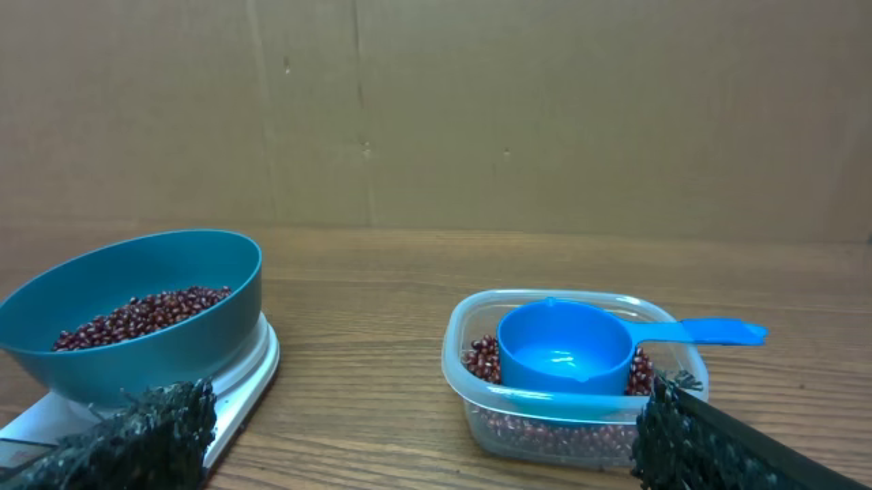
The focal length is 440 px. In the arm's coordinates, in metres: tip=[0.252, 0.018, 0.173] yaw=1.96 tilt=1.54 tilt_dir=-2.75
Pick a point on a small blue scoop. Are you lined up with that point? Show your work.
Small blue scoop: at (567, 345)
Going straight down, the gripper lands: below the picture
Gap right in the picture ≈ 0.094 m
Gap up in the picture ≈ 0.190 m
Picture right, in the arm's axes = (cos(yaw), sin(yaw)) = (cos(1.96), sin(1.96)) = (-0.379, 0.925)
Picture up, in the arm's axes = (-sin(yaw), cos(yaw)) = (-0.925, -0.379)
Move = gap right * picture right + gap up * picture up = 0.094 * (-0.379, 0.925) + 0.190 * (-0.925, -0.379) = (-0.211, 0.015) m
New position = tip + move = (0.252, 0.018) + (-0.211, 0.015) = (0.041, 0.033) m
Length of the move = sqrt((-0.211)^2 + 0.015^2) = 0.212 m
Lined up (within 0.02 m)? 0.212 >= 0.02, so no
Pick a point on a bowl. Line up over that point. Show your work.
Bowl: at (170, 260)
Going straight down, the gripper lands: below the picture
Gap right in the picture ≈ -0.239 m
Gap up in the picture ≈ 0.274 m
Picture right, in the arm's axes = (cos(yaw), sin(yaw)) = (cos(1.96), sin(1.96)) = (-0.379, 0.925)
Picture up, in the arm's axes = (-sin(yaw), cos(yaw)) = (-0.925, -0.379)
Move = gap right * picture right + gap up * picture up = -0.239 * (-0.379, 0.925) + 0.274 * (-0.925, -0.379) = (-0.163, -0.325) m
New position = tip + move = (0.252, 0.018) + (-0.163, -0.325) = (0.089, -0.307) m
Length of the move = sqrt((-0.163)^2 + (-0.325)^2) = 0.364 m
Lined up to begin with (within 0.02 m)? 0.364 >= 0.02, so no
